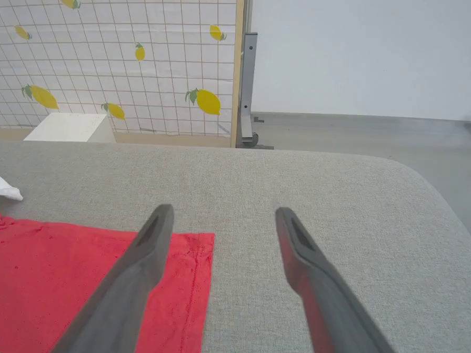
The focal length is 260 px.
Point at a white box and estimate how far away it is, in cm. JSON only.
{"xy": [67, 128], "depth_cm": 89.3}
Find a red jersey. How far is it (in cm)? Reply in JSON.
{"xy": [34, 253], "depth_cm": 28.3}
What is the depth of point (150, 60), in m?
0.805
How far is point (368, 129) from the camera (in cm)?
111.4
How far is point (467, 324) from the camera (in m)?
0.244
